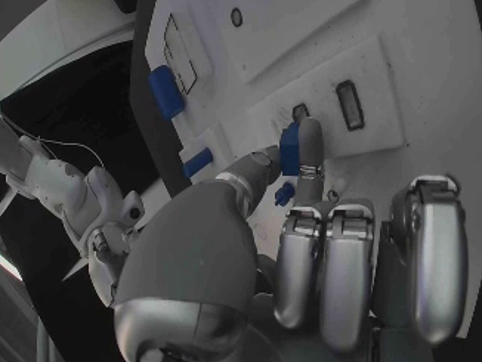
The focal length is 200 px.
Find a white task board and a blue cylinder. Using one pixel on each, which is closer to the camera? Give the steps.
White task board: at (365, 65), depth ≈ 8.7 cm
Blue cylinder: at (163, 84), depth ≈ 23.9 cm
Compare the depths: 8.7 < 23.9
Closer: white task board
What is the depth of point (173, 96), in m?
0.249
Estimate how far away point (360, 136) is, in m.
0.108
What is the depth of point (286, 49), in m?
0.115
